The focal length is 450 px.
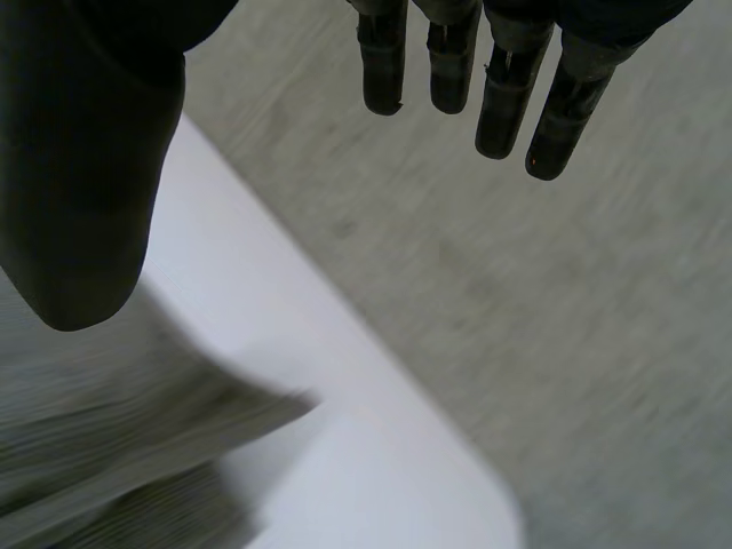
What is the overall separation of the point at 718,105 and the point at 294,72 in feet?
1.686

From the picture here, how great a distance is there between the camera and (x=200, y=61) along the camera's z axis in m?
0.673

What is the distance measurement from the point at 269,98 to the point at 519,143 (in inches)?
13.88

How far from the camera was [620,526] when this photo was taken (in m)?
0.576

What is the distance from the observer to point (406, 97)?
1.926 ft

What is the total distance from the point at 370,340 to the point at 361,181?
8.67 inches

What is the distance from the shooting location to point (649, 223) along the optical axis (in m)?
0.522

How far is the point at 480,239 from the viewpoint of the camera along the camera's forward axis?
0.582 metres

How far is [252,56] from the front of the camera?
25.44 inches

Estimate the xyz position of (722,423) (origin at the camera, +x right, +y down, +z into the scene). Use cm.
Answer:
(42.5, 18.1, 52.7)

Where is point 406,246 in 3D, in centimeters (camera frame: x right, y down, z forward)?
(6.1, -3.3, 61.3)

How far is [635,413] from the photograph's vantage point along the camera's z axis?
1.815 feet

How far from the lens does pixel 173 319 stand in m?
0.438

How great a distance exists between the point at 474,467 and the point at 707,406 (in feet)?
0.941
